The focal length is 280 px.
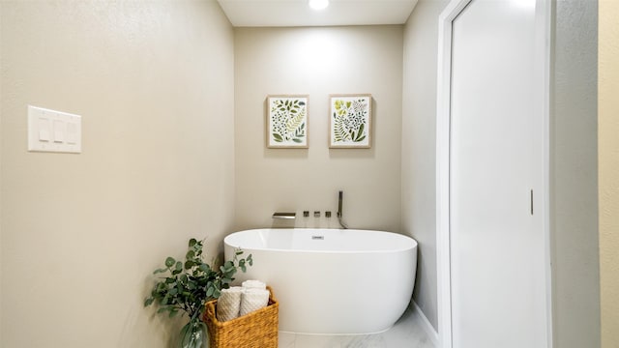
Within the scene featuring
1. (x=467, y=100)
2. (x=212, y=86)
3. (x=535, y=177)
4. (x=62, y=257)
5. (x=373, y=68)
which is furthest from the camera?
(x=373, y=68)

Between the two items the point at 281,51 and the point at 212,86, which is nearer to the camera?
the point at 212,86

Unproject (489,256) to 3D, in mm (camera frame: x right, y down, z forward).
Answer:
(935, 429, 1426)

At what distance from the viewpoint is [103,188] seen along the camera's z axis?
1.06 m

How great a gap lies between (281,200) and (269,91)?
3.67ft

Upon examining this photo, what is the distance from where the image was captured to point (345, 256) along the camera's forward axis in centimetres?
192

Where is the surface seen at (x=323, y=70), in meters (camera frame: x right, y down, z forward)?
(0.14, -1.05, 2.77)

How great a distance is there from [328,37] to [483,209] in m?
2.15

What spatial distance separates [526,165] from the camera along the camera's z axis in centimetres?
116

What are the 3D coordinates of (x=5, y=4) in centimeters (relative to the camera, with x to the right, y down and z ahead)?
(-80, -45, 72)

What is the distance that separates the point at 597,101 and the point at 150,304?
74.1 inches

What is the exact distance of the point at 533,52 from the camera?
1.09 metres

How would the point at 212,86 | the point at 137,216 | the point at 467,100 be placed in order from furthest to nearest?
the point at 212,86
the point at 467,100
the point at 137,216

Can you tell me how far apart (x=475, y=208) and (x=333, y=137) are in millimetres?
1492

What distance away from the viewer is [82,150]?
0.97m

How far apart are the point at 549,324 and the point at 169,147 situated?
6.10 feet

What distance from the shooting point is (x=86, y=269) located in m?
0.99

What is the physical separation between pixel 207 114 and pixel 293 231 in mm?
1352

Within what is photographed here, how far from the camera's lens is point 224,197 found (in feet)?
8.23

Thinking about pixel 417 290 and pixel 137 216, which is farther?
pixel 417 290

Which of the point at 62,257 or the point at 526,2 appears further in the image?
the point at 526,2

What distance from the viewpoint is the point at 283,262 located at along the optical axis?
1.94 meters

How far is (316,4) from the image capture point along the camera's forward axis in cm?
235
